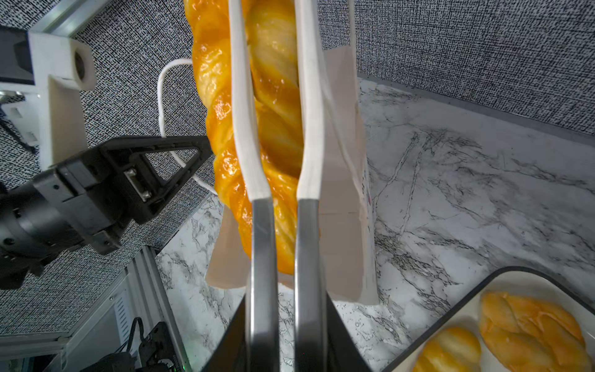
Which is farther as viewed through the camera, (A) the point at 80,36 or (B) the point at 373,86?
(B) the point at 373,86

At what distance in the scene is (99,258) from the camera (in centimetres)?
53.1

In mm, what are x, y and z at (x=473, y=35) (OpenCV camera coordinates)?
(319, -231, 358)

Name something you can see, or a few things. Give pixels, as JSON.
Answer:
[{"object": "white paper bag", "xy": [341, 225]}]

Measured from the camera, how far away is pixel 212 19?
4.67 inches

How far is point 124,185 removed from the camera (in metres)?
0.160

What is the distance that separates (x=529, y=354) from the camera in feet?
0.735

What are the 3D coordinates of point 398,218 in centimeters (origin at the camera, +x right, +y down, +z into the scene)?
(19.7, 6.6, 37.2)

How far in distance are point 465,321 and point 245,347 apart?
1.150 feet

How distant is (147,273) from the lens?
21.48 inches

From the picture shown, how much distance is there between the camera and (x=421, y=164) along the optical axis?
397 millimetres

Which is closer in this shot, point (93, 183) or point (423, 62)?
point (93, 183)

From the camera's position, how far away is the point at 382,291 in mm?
334

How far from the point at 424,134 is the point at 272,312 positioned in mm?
469

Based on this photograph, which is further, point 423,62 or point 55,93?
point 423,62

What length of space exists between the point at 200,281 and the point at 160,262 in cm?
15.3

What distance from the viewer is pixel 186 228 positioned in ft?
1.847

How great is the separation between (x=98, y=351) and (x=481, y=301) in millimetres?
773
